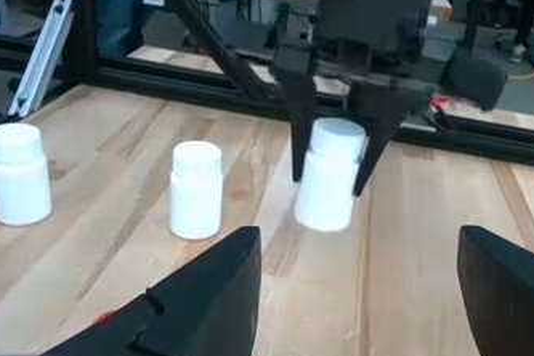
**Is the gripper going to be short of the white bottle at (x=16, y=159) even after moving 50 cm in the direction it points? Answer in JSON.**
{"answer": false}

**How much left-right adjustment before the fingers are lined up with the white bottle at (x=16, y=159)? Give it in cm. Roughly is fine. Answer in JSON. Positive means right.**
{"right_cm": -23}

